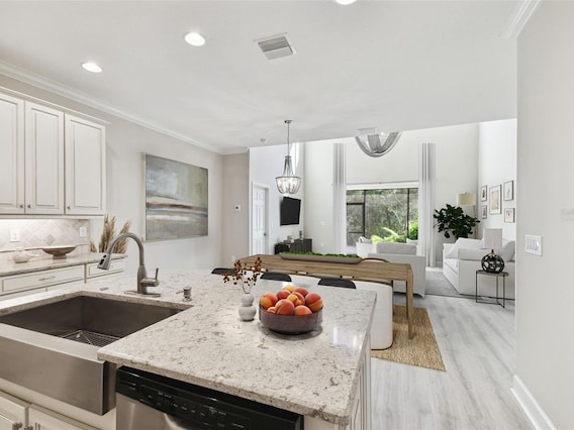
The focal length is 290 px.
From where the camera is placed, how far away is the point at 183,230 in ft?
15.8

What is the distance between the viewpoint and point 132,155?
3.91m

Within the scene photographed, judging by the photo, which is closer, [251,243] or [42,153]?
[42,153]

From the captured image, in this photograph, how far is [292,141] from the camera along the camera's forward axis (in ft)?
17.4

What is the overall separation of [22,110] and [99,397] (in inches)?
108

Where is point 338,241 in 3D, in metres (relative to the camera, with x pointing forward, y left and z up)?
(9.19, -1.57, -0.84)

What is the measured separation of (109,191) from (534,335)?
13.9 ft

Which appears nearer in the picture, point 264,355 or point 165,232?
point 264,355

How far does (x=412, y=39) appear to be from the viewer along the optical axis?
7.57 feet

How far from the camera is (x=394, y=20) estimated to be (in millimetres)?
2085

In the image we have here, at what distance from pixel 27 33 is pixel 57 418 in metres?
2.64

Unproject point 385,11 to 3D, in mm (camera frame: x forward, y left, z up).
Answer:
(1987, -653, 1359)

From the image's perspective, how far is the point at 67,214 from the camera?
281cm

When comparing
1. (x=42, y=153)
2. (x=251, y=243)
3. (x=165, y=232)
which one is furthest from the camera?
(x=251, y=243)

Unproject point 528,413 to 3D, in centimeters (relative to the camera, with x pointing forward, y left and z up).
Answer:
(194, -153, -126)

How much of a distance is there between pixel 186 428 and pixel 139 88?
326 cm

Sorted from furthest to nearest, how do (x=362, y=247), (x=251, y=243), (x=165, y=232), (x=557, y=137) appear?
(x=362, y=247)
(x=251, y=243)
(x=165, y=232)
(x=557, y=137)

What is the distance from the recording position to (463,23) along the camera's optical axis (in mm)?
2134

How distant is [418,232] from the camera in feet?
27.8

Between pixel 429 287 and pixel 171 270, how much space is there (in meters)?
5.03

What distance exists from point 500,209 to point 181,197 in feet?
21.3

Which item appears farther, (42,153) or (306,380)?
(42,153)

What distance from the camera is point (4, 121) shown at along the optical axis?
7.58ft
